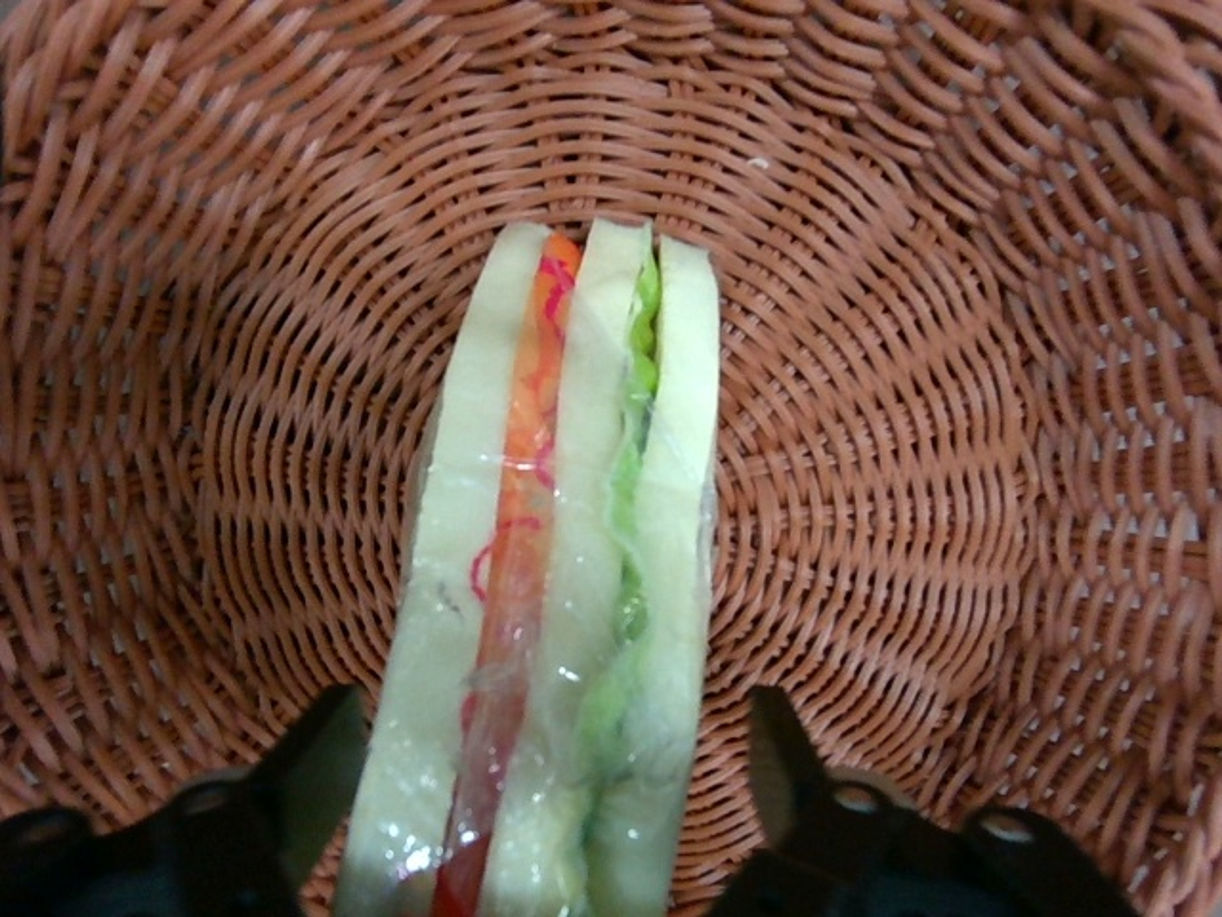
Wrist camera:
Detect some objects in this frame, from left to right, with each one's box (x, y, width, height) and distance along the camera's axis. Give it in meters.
brown wicker basket: [0, 0, 1222, 917]; 0.172 m
wrapped sandwich: [336, 220, 384, 697]; 0.108 m

